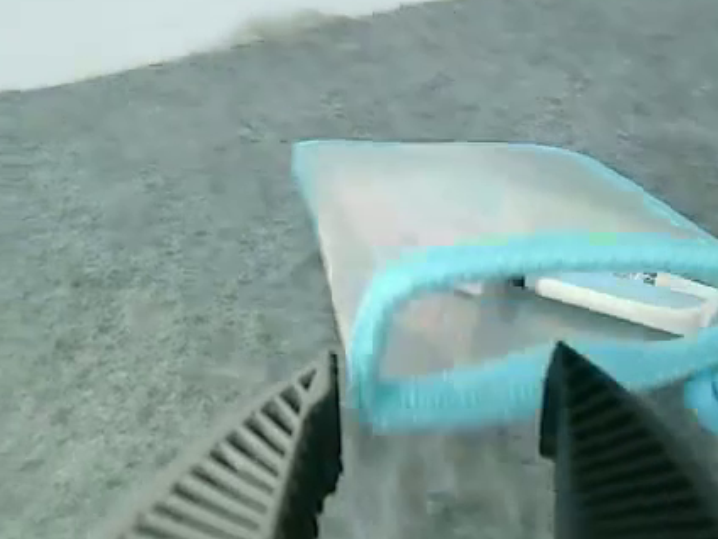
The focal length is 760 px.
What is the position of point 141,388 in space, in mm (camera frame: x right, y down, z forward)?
(-65, 36, 238)

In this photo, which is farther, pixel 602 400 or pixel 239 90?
pixel 239 90

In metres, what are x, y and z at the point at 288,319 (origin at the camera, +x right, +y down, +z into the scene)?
(-0.022, 0.016, 0.245)

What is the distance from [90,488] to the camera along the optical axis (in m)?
0.219

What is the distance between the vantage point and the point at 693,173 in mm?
249

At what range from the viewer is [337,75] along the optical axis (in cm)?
33.4

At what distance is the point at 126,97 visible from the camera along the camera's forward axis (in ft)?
1.135

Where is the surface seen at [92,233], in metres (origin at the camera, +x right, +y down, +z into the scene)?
(-0.097, -0.013, 0.288)

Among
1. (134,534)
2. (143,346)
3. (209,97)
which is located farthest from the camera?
(209,97)

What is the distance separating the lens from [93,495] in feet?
0.714

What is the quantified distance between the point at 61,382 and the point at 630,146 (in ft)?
0.671

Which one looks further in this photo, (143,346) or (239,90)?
(239,90)

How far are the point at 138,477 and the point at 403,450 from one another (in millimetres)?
74

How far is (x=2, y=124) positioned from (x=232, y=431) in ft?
0.945

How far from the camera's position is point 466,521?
19.2cm

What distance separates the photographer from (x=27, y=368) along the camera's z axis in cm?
25.1

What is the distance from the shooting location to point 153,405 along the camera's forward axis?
0.765 ft

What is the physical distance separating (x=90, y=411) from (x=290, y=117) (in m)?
0.143

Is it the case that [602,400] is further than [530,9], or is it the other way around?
[530,9]

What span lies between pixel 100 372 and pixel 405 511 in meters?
0.107

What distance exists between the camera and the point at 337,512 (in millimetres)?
201

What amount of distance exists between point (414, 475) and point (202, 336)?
8.4 centimetres

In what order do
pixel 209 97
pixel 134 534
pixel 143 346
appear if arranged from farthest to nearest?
1. pixel 209 97
2. pixel 143 346
3. pixel 134 534
